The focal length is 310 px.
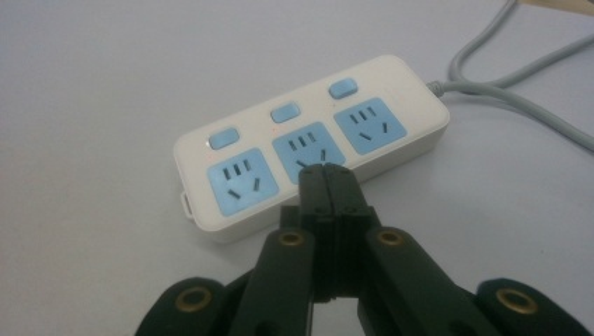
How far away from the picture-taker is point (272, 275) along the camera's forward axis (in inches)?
2.39

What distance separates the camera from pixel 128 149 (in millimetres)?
226

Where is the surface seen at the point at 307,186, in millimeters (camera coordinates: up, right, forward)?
(-6, 4, 102)

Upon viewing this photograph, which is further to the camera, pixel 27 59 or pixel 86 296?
pixel 27 59

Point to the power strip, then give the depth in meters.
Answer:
(308, 150), 0.182 meters

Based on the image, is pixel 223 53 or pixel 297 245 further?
pixel 223 53

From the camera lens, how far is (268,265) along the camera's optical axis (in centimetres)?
6.4

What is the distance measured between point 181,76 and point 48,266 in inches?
6.56

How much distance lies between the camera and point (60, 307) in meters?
0.18

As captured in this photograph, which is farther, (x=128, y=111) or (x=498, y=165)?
(x=128, y=111)

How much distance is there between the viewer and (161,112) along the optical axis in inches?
9.49

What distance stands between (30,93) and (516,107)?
392 mm

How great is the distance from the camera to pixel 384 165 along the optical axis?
194 mm

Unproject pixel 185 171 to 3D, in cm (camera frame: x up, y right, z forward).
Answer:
(-0.2, -6.6, 18.1)

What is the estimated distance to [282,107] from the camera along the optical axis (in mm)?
199

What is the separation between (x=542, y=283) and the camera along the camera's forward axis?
0.17 m

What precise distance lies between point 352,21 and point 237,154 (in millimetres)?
182

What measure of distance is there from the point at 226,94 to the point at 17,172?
0.534 ft
